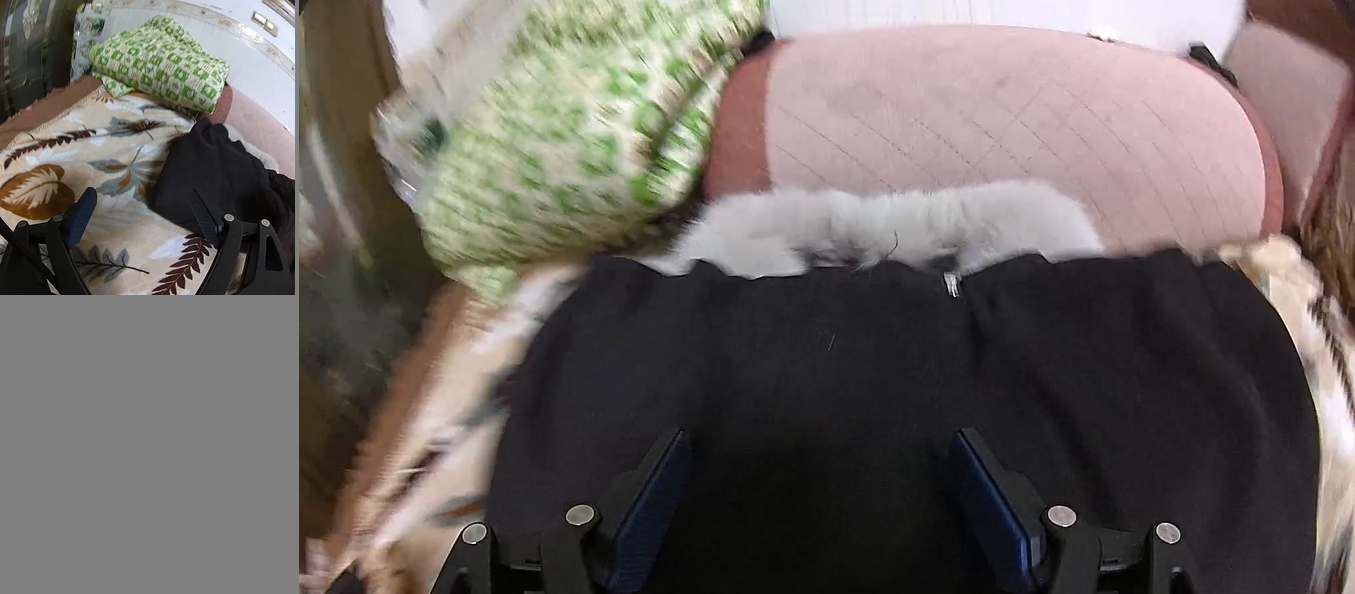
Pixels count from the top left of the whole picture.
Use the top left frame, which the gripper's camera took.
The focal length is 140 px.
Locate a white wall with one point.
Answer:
(258, 63)

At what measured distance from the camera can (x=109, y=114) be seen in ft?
1.305

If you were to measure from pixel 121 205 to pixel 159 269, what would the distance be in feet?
0.404

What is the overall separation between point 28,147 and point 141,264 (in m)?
0.311

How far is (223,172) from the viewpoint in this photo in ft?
0.716

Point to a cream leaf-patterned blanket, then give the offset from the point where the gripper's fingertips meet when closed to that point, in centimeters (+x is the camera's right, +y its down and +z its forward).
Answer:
(58,163), offset (-15.8, -1.0, 8.7)

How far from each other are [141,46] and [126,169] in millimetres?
419

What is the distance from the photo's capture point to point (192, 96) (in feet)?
1.270

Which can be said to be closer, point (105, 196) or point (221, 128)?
point (105, 196)

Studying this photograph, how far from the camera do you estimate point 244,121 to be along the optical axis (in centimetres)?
44.1

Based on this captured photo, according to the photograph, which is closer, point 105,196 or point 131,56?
point 105,196

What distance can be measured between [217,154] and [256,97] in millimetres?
658

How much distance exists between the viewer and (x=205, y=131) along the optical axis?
0.281 metres

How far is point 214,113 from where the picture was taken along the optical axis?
475 mm

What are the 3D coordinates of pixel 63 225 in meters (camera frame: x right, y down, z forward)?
(-0.050, 0.047, 0.063)

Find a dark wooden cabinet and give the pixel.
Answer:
(8, 56)

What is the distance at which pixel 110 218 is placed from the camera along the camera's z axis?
0.621ft

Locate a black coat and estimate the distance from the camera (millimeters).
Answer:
(210,172), 218 millimeters

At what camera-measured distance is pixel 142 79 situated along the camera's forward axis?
42.3 centimetres

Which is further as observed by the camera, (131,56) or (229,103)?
(229,103)

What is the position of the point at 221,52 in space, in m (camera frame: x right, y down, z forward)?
(0.390, -0.499, 0.529)

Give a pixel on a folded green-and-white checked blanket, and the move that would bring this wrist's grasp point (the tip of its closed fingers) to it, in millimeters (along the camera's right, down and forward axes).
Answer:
(160, 63), offset (47, -301, 251)
